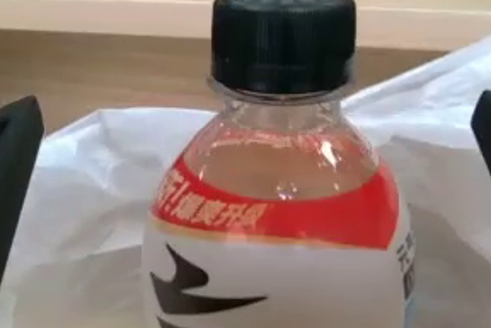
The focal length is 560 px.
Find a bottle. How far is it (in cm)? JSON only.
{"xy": [278, 289], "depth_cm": 11.0}
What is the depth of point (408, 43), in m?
0.258
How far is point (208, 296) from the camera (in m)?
0.113
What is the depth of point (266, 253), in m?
0.110
